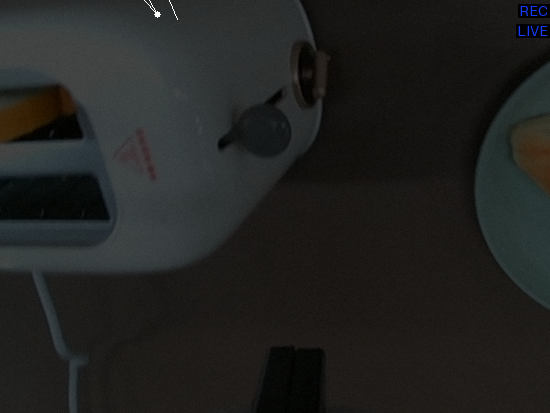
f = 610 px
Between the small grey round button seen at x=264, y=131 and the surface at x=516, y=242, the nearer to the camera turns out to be the small grey round button seen at x=264, y=131.
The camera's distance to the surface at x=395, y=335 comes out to 466 millimetres.
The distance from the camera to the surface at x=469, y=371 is 458 millimetres.
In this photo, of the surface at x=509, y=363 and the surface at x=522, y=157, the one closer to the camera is the surface at x=522, y=157.
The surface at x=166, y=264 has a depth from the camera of 292 millimetres.
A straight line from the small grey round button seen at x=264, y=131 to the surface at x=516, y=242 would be 211 millimetres long.
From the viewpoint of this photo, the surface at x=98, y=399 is 631 millimetres away.
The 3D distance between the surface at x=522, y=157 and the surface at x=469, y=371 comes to 196 millimetres.
